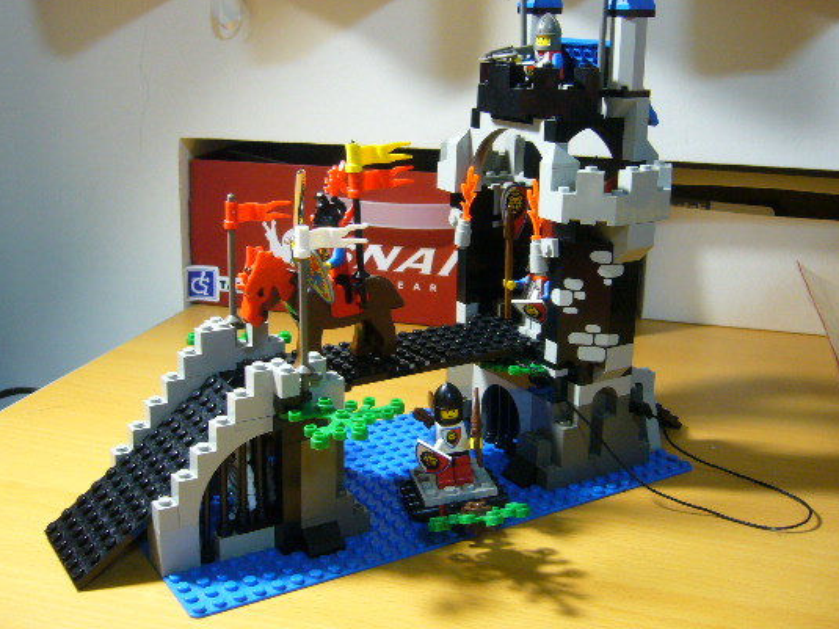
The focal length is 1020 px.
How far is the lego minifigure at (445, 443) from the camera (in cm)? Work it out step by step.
Edges: (445, 382), (457, 487)
True size ≈ 4.6 cm
Size in the image = sqrt((457 - 445)^2 + (487 - 382)^2) = 106 px
Depth = focal length * true size / size in the image = 1020 * 4.6 / 106 = 44.3 cm
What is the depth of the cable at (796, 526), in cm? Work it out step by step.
Edges: (568, 406), (822, 522)
True size ≈ 12.6 cm
Size in the image = sqrt((822 - 568)^2 + (522 - 406)^2) = 279 px
Depth = focal length * true size / size in the image = 1020 * 12.6 / 279 = 46.1 cm
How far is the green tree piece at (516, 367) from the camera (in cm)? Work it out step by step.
Edges: (483, 368), (548, 368)
True size ≈ 3.1 cm
Size in the image = 548 - 483 = 65 px
Depth = focal length * true size / size in the image = 1020 * 3.1 / 65 = 48.6 cm
